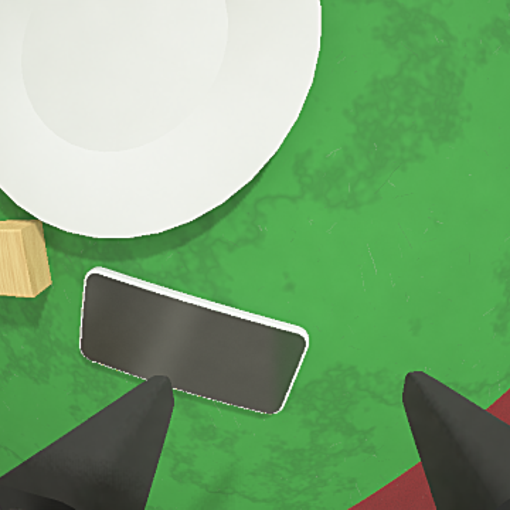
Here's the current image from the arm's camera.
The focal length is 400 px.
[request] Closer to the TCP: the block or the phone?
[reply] the phone
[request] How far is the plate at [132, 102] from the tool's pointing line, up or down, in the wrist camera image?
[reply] 11.7 cm up
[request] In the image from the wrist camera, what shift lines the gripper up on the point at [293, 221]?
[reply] 0.5 cm to the right / 4.1 cm up
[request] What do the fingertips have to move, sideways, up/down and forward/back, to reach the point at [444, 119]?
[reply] 9.7 cm to the right / 10.8 cm up / 11.3 cm forward
